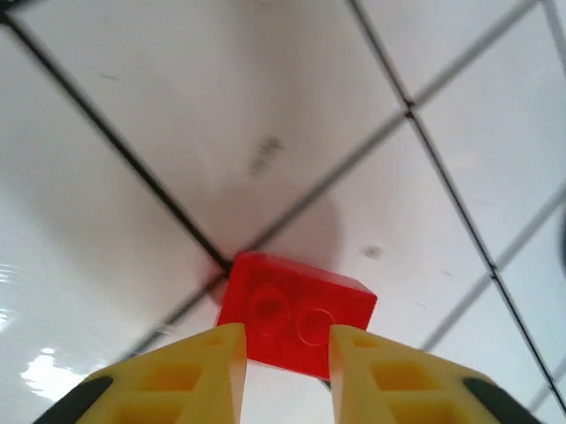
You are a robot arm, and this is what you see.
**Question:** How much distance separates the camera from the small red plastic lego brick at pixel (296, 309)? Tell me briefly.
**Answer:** Close to 11.0 centimeters.

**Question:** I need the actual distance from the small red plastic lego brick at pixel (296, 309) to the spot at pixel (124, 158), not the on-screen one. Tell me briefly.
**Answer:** My estimate is 7.2 centimeters.

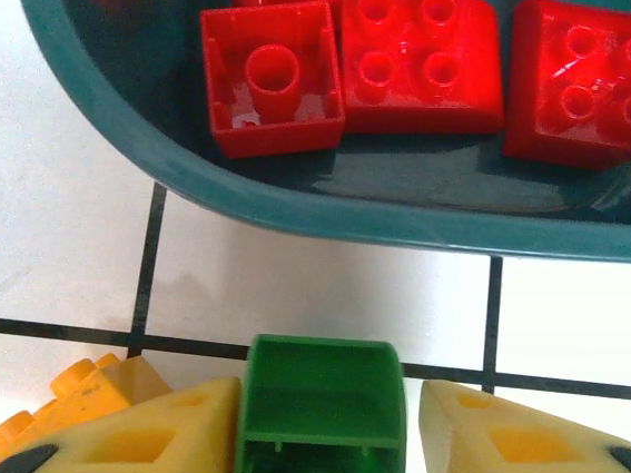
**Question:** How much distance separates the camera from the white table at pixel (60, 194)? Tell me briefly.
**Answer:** Close to 12.7 centimeters.

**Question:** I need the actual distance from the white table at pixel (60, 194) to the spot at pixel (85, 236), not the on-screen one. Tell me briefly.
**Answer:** My estimate is 1.4 centimeters.

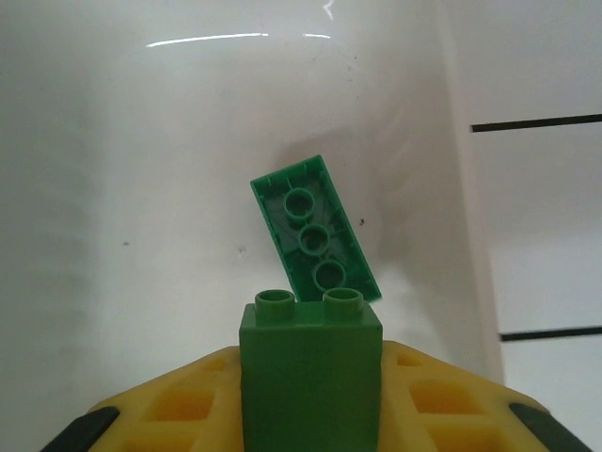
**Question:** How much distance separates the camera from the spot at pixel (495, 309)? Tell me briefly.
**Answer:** Close to 16.9 centimeters.

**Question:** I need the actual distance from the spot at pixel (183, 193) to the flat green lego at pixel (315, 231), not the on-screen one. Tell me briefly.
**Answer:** My estimate is 6.9 centimeters.

